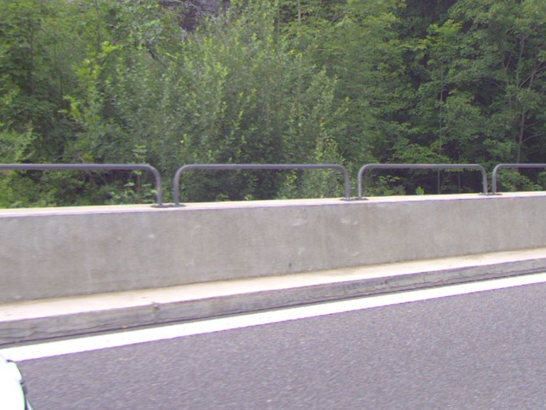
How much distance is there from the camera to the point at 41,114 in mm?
13167

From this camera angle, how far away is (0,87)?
40.5ft

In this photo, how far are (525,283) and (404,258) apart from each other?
4.24ft

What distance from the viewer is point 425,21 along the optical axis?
27.7 meters

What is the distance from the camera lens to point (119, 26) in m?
13.1

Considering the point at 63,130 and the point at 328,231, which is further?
the point at 63,130

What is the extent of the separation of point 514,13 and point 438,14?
3.44 metres

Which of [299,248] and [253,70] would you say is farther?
[253,70]

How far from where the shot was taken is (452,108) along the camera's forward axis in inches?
890

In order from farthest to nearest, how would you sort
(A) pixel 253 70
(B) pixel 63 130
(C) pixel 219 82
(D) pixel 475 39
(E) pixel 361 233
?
(D) pixel 475 39 → (B) pixel 63 130 → (A) pixel 253 70 → (C) pixel 219 82 → (E) pixel 361 233

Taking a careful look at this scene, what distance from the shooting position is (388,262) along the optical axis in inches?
295

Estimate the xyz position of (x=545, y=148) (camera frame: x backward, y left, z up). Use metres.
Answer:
(-28.02, -11.34, 2.33)

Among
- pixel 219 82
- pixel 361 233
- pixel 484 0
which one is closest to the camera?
pixel 361 233

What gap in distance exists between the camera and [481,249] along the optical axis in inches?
334

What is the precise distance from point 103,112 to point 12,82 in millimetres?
2151

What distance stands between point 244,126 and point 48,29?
655cm

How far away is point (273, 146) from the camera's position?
12063 millimetres

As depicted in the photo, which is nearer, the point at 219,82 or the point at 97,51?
the point at 219,82

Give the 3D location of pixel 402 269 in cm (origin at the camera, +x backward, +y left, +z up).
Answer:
(-708, -135, -65)

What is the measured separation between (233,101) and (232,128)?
1.78 ft

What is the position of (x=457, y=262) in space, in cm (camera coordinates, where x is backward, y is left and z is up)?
(-754, -205, -60)

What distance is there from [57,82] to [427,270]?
9.28m

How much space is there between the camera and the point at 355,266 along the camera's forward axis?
721 cm
